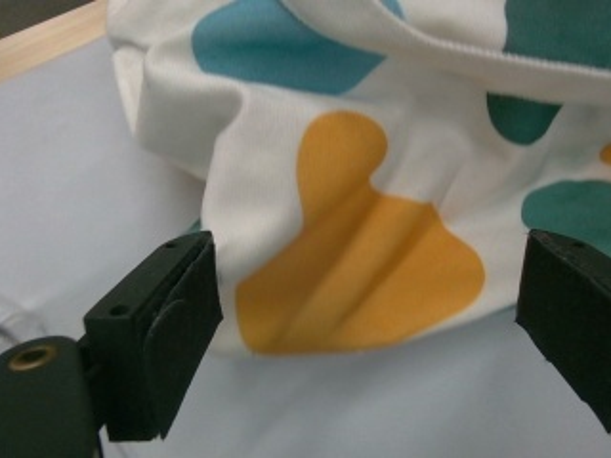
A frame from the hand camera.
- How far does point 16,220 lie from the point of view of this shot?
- I'd estimate 0.223 meters.
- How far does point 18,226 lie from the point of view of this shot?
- I'd estimate 0.221 meters.
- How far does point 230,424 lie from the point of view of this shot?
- I'd estimate 0.173 meters.
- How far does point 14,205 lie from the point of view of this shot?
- I'd estimate 0.227 meters.
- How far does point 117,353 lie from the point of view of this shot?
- I'd estimate 0.067 meters.
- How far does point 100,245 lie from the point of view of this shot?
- I'd estimate 0.216 meters.
